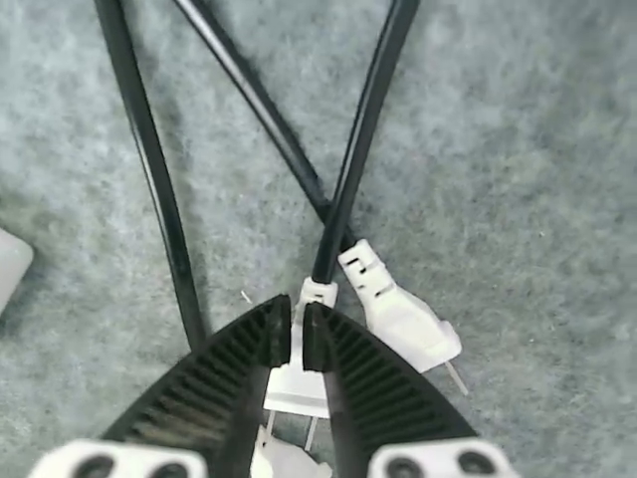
[request] Would you say the spot at <441, 289> is behind the spot at <337, 58>, depth-wise, from the camera's view? Return a boolean.
[reply] True
[request] Would you say the spot at <569, 140> sits under 3 inches away from the camera? Return a boolean.
[reply] False
[request] Is the spot at <262, 225> out past 8.9 inches from the camera? Return a boolean.
[reply] False
[request] Work out how far the spot at <416, 326> is from the camera's viewpoint.
[reply] 4.9 inches.
[request] How far does the spot at <428, 355> lie from the point of view of this shot?
[reply] 4.9 inches.
[request] depth from camera for the spot at <116, 359>
[reply] 5.5 inches.
